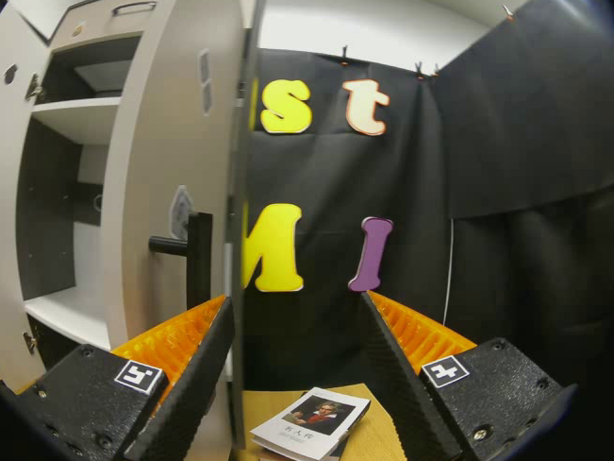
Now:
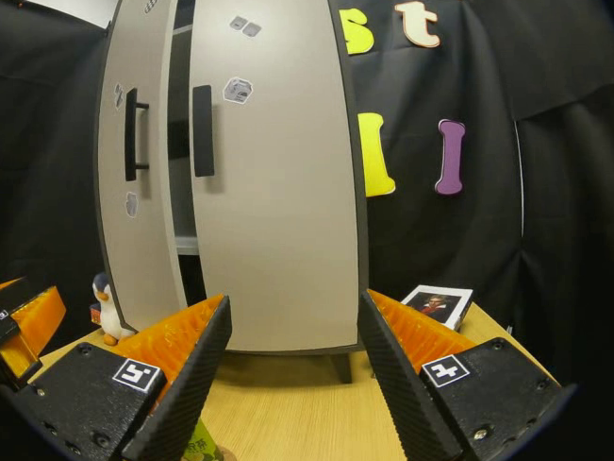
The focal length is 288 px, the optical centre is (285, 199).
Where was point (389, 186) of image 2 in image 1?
[296, 284]
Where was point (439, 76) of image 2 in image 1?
[375, 167]
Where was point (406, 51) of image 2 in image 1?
[343, 137]
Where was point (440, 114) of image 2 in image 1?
[367, 210]
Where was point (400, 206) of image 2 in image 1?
[304, 301]
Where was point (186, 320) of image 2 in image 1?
on the gripper
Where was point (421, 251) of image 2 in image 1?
[320, 344]
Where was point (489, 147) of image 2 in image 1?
[417, 246]
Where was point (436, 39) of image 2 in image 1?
[381, 126]
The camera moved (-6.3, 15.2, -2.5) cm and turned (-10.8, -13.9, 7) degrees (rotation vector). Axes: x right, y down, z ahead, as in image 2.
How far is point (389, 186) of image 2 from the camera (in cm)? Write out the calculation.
In image 1: (296, 284)
Lens distortion: too large to triangulate
Depth by eye ≈ 83.4 cm
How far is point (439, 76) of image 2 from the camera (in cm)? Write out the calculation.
In image 1: (375, 167)
Lens distortion: too large to triangulate
Depth by eye ≈ 75.8 cm
